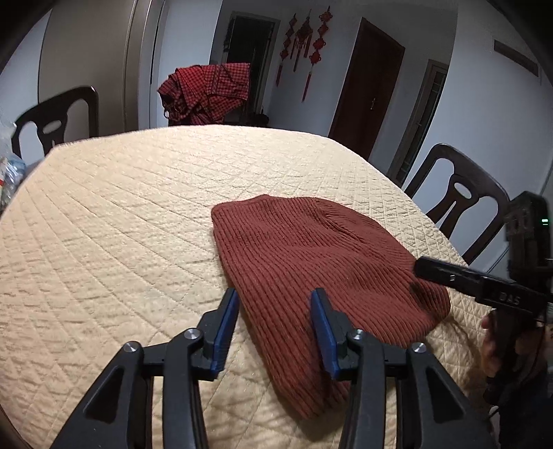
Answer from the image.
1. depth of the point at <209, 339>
78 mm
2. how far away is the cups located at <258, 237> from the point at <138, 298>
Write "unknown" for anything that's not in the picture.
unknown
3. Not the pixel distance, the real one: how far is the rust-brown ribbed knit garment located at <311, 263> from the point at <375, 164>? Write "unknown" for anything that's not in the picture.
2911 mm
